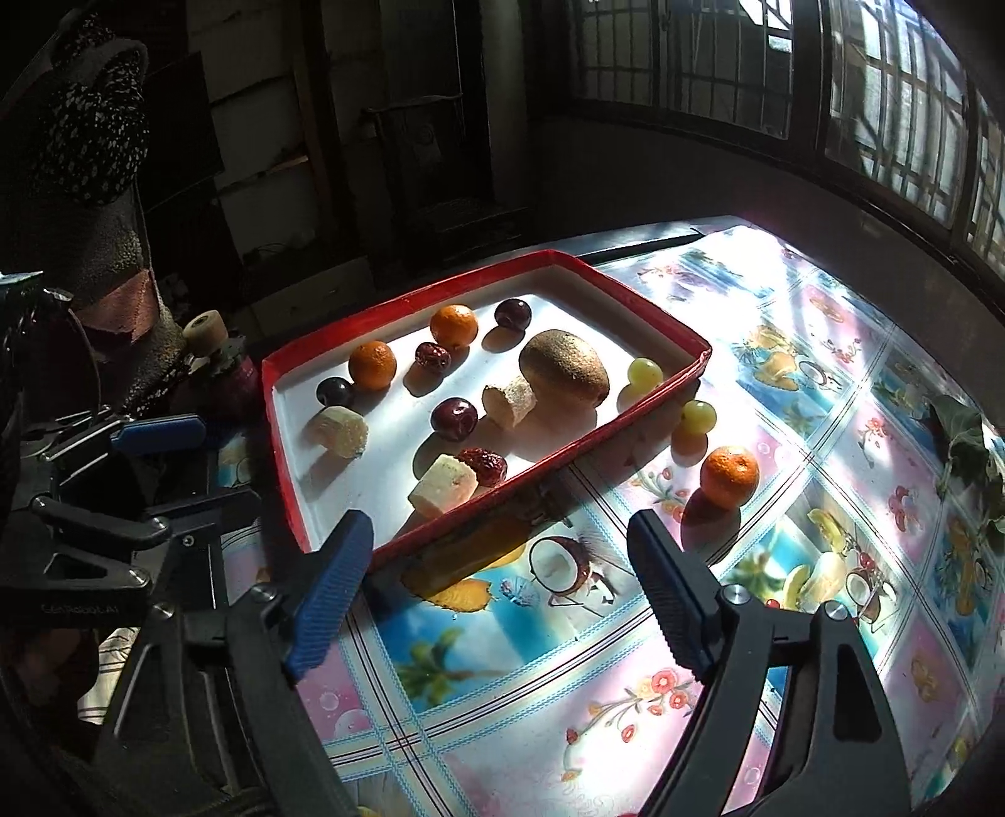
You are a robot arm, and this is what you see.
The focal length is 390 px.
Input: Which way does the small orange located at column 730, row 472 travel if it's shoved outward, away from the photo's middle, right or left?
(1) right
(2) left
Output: 1
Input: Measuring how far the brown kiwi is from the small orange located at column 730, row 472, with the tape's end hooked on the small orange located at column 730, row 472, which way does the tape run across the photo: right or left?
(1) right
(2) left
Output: 2
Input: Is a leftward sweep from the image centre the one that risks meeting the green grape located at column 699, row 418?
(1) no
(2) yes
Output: 1
